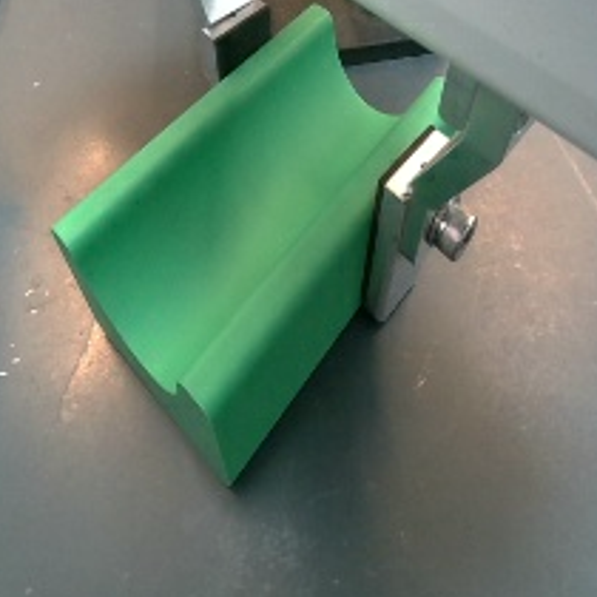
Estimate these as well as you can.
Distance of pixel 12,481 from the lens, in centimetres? 11.7
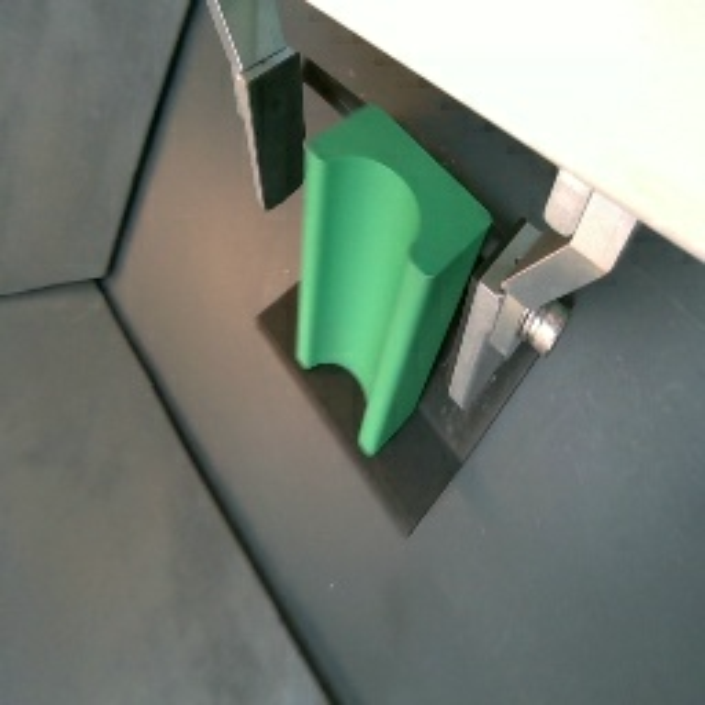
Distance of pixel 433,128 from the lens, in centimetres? 22.1
